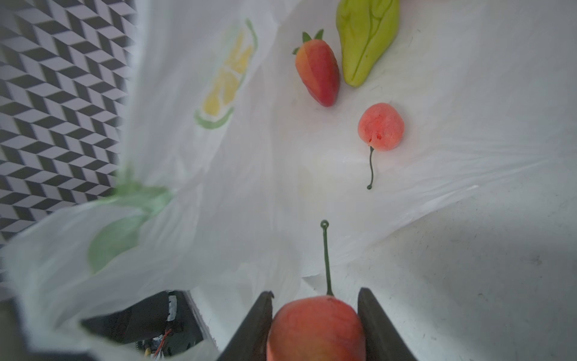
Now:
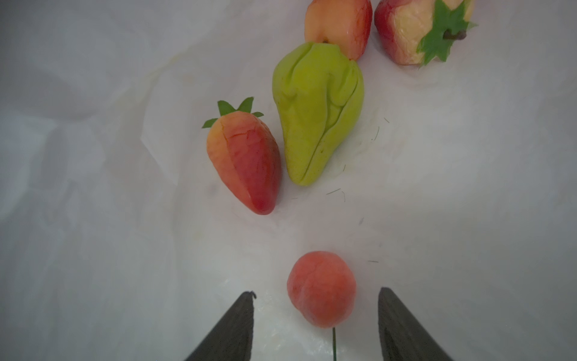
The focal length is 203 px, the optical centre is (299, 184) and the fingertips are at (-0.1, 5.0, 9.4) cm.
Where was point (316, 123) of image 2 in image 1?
[363, 33]
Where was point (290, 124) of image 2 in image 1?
[346, 38]
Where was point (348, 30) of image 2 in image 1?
out of view
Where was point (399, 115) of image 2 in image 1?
[430, 24]
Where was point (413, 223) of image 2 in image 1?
[430, 94]
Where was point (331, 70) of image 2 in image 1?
out of view
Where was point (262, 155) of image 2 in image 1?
[328, 62]
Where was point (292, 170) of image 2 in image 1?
[346, 72]
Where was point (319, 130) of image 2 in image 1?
[365, 39]
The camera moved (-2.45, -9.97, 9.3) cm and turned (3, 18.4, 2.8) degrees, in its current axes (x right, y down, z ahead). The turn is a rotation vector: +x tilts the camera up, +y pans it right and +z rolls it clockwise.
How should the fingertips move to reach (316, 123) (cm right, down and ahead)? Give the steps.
Match in image 1: (363, 33)
Lens distortion: small, but non-square pixels can throw off triangulation
Depth ≈ 13.3 cm
Right of the camera ≈ 1.1 cm
Down from the camera ≈ -3.8 cm
From the fingertips = (right, down, depth) - fingertips = (1.1, -3.8, 13.3) - (-0.1, 5.0, 9.4) = (1.2, -8.8, 3.9) cm
Would the fingertips close on that exact spot? no
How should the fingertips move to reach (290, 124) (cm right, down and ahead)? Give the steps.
Match in image 1: (346, 38)
Lens distortion: small, but non-square pixels can throw off triangulation
Depth ≈ 13.6 cm
Right of the camera ≈ -0.6 cm
Down from the camera ≈ -3.8 cm
From the fingertips = (right, down, depth) - fingertips = (-0.6, -3.8, 13.6) - (-0.1, 5.0, 9.4) = (-0.5, -8.8, 4.2) cm
Would the fingertips close on that exact spot? no
